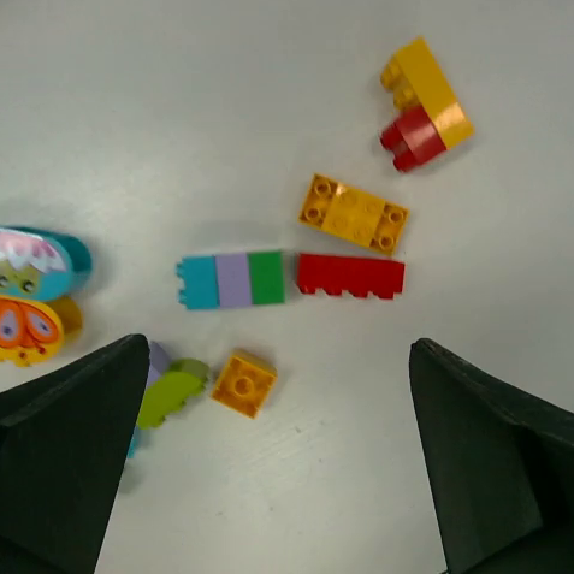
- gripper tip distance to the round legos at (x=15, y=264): 194 millimetres
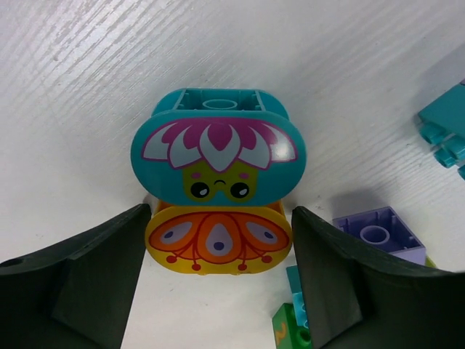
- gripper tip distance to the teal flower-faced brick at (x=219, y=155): 58 millimetres
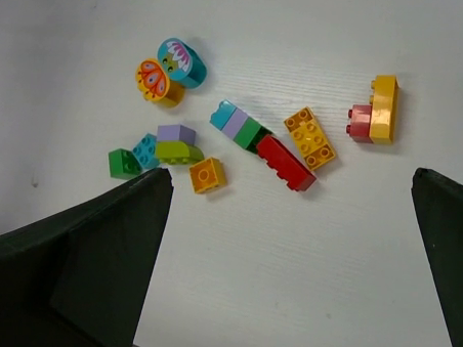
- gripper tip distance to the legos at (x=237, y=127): 291 millimetres
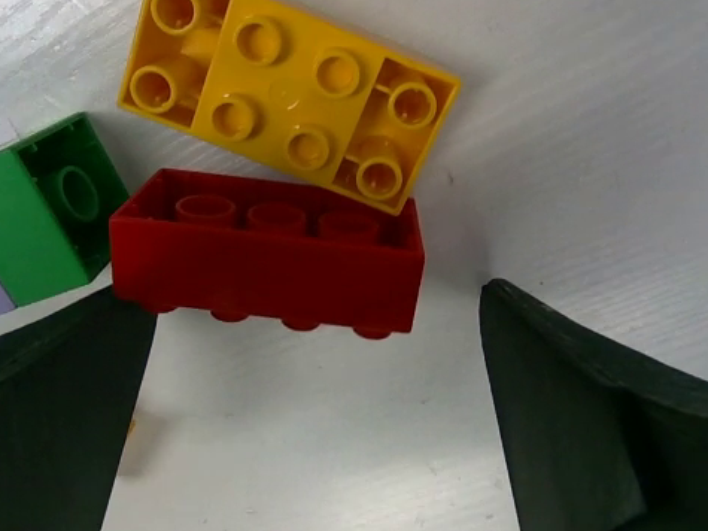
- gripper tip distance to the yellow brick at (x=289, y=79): 58 millimetres
